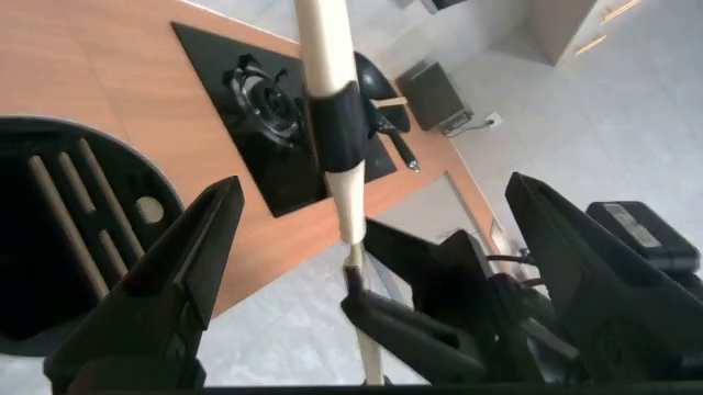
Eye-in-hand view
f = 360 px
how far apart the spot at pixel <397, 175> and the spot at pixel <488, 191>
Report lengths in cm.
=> 72.3 centimeters.
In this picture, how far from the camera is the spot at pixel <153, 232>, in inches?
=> 9.1 inches.
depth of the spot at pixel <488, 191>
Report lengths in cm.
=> 173.4 centimeters.
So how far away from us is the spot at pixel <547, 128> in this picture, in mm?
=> 1773 millimeters.
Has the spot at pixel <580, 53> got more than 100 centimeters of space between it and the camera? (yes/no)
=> Yes.
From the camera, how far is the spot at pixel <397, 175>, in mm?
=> 1227 millimeters.
